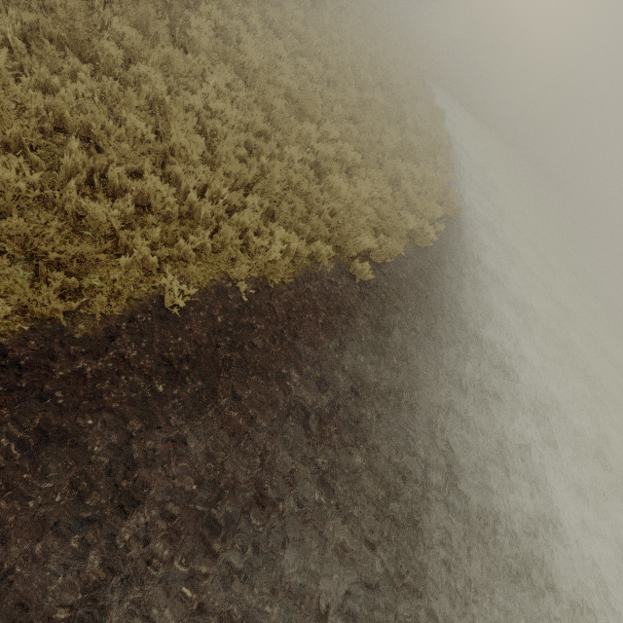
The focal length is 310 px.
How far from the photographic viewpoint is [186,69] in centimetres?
623

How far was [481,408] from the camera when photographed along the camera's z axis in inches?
300

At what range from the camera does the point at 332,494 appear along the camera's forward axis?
4.30 m

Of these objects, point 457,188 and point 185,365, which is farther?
point 457,188

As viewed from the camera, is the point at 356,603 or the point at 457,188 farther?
the point at 457,188

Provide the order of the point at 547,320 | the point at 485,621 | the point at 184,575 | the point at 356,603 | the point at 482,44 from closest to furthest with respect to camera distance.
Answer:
the point at 184,575, the point at 356,603, the point at 485,621, the point at 547,320, the point at 482,44

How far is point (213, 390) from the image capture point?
4000 mm

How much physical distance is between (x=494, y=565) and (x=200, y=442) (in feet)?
18.5

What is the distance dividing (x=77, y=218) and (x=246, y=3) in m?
10.6

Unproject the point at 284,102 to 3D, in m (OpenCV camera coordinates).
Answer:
(-0.69, -5.37, 8.01)

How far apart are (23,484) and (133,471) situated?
2.76ft

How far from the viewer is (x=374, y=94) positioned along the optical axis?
1398 centimetres

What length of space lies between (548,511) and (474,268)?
8023mm

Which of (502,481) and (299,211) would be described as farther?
(502,481)

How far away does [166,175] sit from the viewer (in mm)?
5090

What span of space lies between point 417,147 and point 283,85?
23.0 feet

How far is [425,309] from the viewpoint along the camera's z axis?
8273 millimetres

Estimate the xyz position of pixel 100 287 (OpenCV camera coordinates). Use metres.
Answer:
(-2.55, -0.29, 3.78)

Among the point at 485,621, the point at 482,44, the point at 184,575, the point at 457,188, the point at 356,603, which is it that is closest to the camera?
the point at 184,575

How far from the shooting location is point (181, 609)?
9.53ft

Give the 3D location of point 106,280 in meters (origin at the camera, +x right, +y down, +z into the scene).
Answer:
(-2.52, -0.38, 3.83)

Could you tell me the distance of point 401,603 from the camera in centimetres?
416

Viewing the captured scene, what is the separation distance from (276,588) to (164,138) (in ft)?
21.5
